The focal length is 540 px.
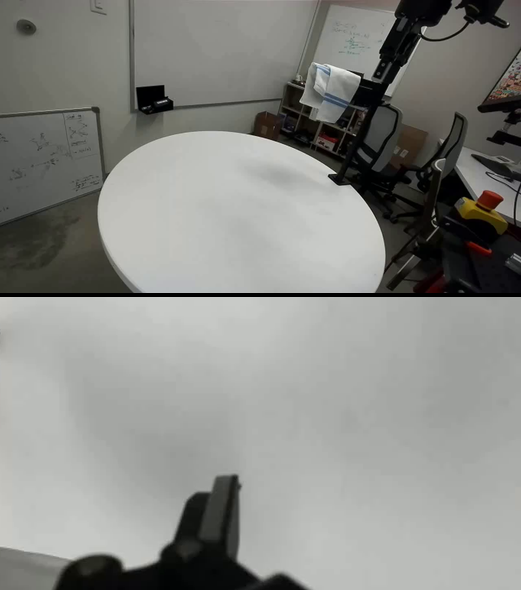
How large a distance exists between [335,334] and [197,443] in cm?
20.9

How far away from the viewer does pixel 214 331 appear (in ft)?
1.959

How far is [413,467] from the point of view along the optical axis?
62.1 cm

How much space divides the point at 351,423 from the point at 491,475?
6.85 inches

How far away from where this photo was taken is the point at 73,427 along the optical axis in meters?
0.663

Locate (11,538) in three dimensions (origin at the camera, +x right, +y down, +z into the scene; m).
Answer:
(-0.331, 0.127, 0.734)

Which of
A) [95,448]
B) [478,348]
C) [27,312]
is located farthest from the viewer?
[95,448]

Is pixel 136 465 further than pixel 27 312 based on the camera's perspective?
Yes

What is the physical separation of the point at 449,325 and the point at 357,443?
16.6cm

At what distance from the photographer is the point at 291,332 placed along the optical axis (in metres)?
0.586

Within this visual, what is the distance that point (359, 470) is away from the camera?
0.633m

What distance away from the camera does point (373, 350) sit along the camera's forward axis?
581 millimetres

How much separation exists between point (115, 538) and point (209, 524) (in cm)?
62.1

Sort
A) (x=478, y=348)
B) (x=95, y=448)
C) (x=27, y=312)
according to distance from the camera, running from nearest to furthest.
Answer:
(x=478, y=348)
(x=27, y=312)
(x=95, y=448)

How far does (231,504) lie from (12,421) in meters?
0.607

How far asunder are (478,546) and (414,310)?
30.0 cm

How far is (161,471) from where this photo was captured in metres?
0.671

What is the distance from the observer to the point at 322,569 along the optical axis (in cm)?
69.0

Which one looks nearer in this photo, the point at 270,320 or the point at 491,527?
the point at 270,320

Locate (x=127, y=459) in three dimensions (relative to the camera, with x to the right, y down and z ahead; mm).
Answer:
(-164, 20, 670)

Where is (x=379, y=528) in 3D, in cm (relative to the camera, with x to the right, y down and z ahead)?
(14.7, 10.4, 65.6)

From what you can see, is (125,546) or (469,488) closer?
(469,488)

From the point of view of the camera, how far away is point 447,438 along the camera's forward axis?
1.979 ft
